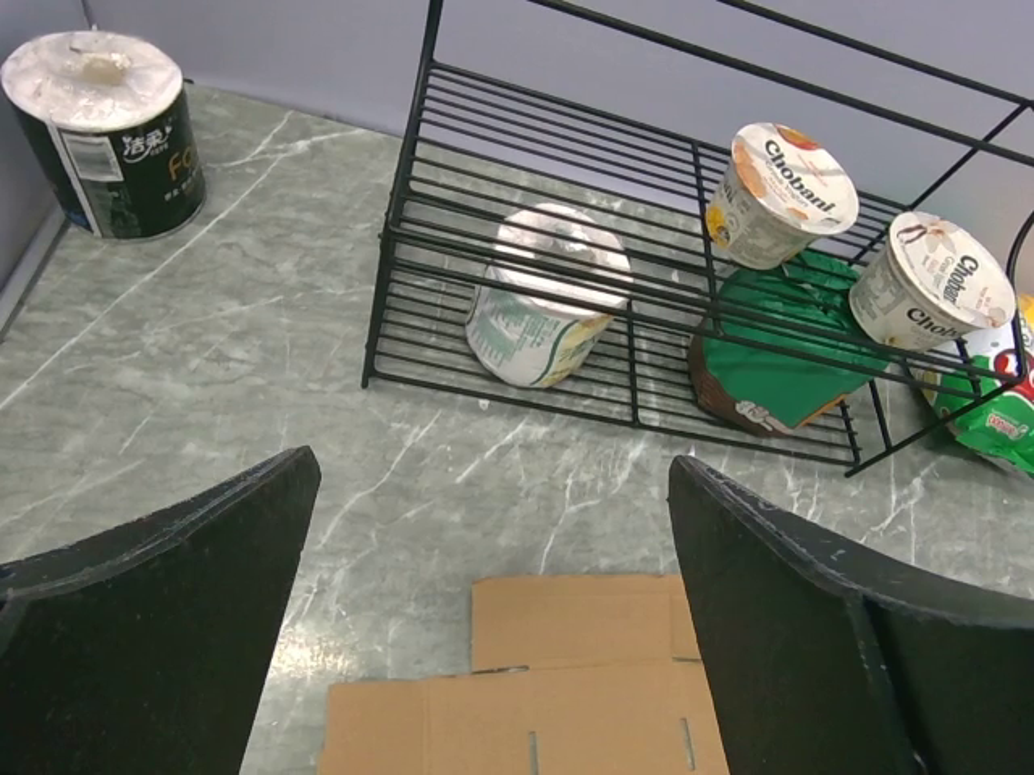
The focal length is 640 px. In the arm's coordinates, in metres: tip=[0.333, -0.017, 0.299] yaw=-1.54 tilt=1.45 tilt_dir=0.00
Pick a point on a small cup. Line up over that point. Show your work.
Small cup: pixel (784, 197)
Where the gripper would land: (371, 662)
Error right in the picture ≈ 0.205 m
Error up in the picture ≈ 0.257 m
Picture right, in the arm's axes = (cos(yaw), sin(yaw)) = (cos(-1.54), sin(-1.54)) = (0.031, -1.000)
Picture up, in the arm's axes = (-sin(yaw), cos(yaw)) = (1.000, 0.031)
Move = error right × picture right + error up × picture up = 0.205 × (0.031, -1.000) + 0.257 × (1.000, 0.031) = (0.263, -0.197) m
Goal = tip + move = (0.333, -0.017) + (0.263, -0.197) = (0.596, -0.214) m
Distance to move = √(0.263² + (-0.197)²) = 0.329 m
Lined up already (within 0.02 m)? 0.329 ≥ 0.02, so no
